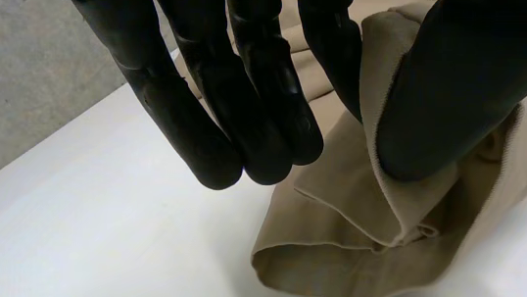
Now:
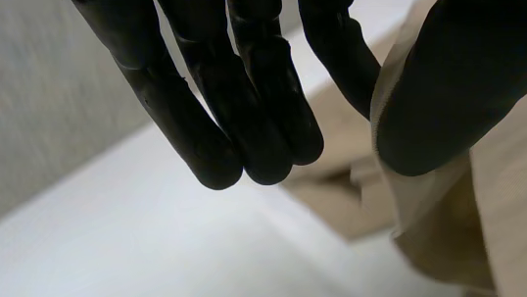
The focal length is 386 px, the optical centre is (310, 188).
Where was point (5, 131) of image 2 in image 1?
[4, 63]
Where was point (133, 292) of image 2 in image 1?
[118, 227]
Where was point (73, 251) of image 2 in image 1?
[67, 186]
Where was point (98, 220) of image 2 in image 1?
[96, 153]
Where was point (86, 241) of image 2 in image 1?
[81, 176]
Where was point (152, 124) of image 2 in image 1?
hidden
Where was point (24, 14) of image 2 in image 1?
out of view
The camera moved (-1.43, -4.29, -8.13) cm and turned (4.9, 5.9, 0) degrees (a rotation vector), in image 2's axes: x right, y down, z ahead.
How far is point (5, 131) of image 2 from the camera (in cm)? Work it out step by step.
Same point in image 1: (4, 63)
Lens distortion: small
Corrected for the turn = (4, 63) rotated by (-4.9, -5.9, 0) degrees = (-58, 89)
Parallax in x = -58 − 5 = -63 px
Pixels from centre = -58 − 310 = -368 px
Depth = (focal length × move right − pixels from centre × move ahead) / parallax = (386 × (-1.43) − (-368) × (-8.13)) / (-63) = (-551.98 − 2991.84) / (-63) = -3543.82 / (-63) = 56.3 cm
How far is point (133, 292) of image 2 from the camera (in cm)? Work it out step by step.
Same point in image 1: (118, 227)
Lens distortion: small
Corrected for the turn = (118, 227) rotated by (-4.9, -5.9, 0) degrees = (63, 264)
Parallax in x = 63 − 133 = -70 px
Pixels from centre = 63 − 310 = -247 px
Depth = (focal length × move right − pixels from centre × move ahead) / parallax = (386 × (-1.43) − (-247) × (-8.13)) / (-70) = (-551.98 − 2008.11) / (-70) = -2560.09 / (-70) = 36.6 cm
